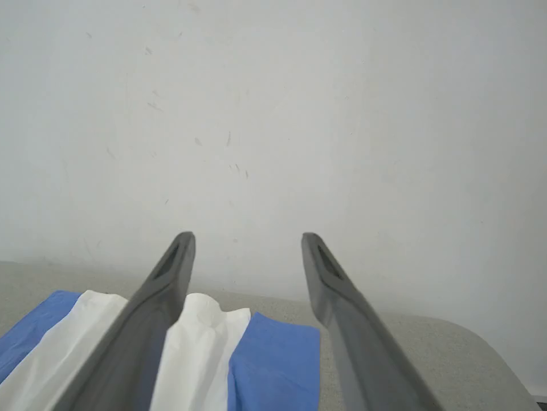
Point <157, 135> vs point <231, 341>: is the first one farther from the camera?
yes
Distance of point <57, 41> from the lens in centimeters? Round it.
47
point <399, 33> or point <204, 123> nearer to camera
point <399, 33>
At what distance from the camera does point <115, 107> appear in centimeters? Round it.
50
